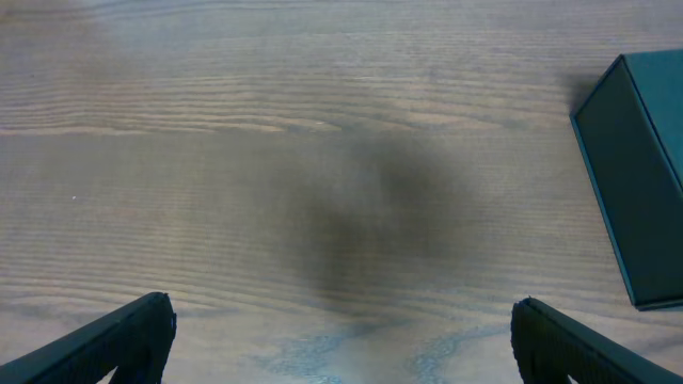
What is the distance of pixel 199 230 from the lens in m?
0.331

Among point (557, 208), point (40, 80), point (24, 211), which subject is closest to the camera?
point (557, 208)

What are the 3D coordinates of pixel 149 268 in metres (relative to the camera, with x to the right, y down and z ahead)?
(-0.181, 0.070, 0.321)

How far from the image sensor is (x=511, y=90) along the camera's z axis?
0.358 metres

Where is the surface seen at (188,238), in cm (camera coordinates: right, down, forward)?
(-14.8, 4.3, 32.9)

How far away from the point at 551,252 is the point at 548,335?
24.4 centimetres

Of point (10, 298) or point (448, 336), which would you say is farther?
point (10, 298)

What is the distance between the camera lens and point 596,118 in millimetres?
300

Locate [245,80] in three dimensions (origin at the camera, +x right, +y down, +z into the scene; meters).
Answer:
(-0.115, -0.131, 0.404)

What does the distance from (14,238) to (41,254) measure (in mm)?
41

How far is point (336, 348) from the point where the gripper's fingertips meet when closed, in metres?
0.202

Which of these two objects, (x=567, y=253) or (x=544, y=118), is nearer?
(x=567, y=253)

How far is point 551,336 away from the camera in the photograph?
0.078m

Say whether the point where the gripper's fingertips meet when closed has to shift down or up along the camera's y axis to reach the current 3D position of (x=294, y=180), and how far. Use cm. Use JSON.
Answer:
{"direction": "up", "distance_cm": 4.5}

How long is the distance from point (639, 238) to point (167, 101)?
47.4 cm

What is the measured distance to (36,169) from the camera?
0.384 metres

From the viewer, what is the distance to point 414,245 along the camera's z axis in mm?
303

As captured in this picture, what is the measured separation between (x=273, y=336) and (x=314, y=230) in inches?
3.74

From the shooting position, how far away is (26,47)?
1.555 ft

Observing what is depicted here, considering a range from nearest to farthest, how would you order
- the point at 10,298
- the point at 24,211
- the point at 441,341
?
the point at 441,341 < the point at 10,298 < the point at 24,211

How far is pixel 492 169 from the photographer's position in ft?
1.064

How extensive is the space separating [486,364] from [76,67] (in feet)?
1.880

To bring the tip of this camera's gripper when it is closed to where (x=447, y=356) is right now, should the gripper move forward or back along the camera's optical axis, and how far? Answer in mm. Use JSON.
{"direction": "forward", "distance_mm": 170}

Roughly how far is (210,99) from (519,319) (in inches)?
15.42

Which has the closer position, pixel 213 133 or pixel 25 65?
pixel 213 133

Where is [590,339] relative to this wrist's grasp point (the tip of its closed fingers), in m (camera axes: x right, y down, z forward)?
(0.051, -0.004, -0.026)

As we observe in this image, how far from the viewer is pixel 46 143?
398 mm
